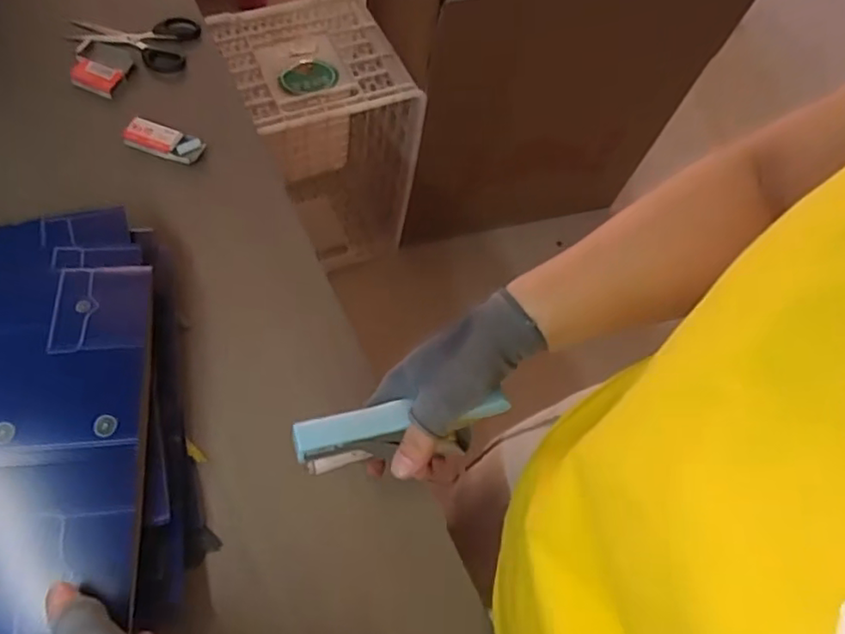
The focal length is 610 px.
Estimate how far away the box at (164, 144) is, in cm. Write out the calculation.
Opposite edges: (124, 129), (202, 156)
Physical size ≈ 8.6 cm
Size in the image = √((202 - 124)² + (156 - 129)²) = 83 px
Distance = focal length × physical size / size in the image = 610 × 8.6 / 83 = 63.2 cm
